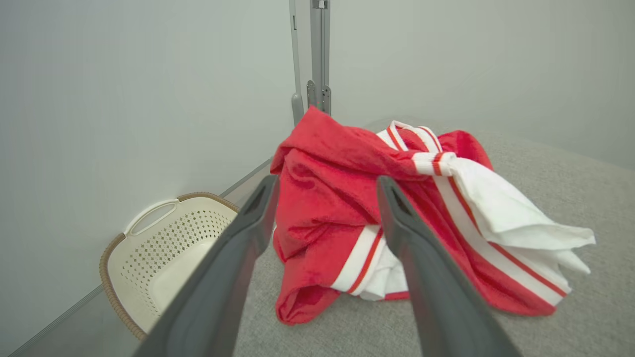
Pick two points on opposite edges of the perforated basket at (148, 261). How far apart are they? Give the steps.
True span: about 27.2 cm
Opposite edges: (114, 308), (200, 192)
Span in pixels = sqrt((200 - 114)^2 + (308 - 192)^2) = 144 px
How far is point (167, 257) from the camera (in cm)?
58.2
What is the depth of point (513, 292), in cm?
15.1
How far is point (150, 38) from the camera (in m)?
0.407
